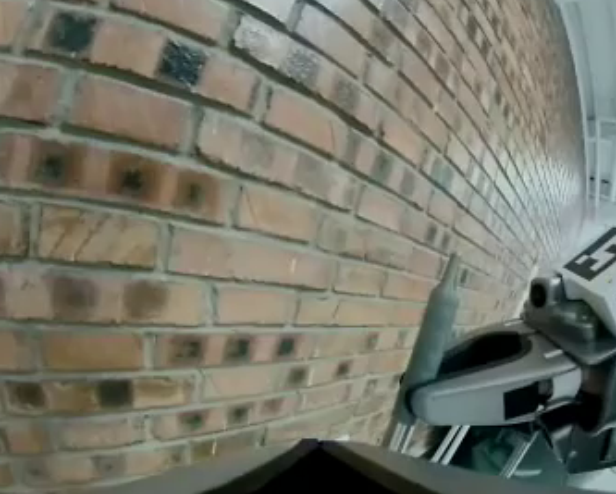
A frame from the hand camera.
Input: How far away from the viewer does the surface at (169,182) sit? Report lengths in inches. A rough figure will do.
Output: About 10 in.
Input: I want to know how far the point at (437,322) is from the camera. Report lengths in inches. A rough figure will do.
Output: I'd estimate 6 in.
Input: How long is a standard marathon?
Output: A standard marathon is 42.195 km, about 26.2 miles.
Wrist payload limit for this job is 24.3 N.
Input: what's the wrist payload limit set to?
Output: 24.3 N
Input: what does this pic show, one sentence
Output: A wide-angle view of a brick wall with grey and black robotic equipment and a tapered grey-green tube at the lower right.
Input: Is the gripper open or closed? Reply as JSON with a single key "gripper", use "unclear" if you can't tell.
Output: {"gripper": "unclear"}
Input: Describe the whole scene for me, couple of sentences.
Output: A brick wall with dark spots on many of the bricks fills most of the view, curved by the wide-angle lens. At the lower right there's grey and black robotic hardware next to a grey-green tube with a tapered tip, with a black and white marker at the right edge. A pale structure shows at the upper right, and a dark shape pokes in at the bottom edge.
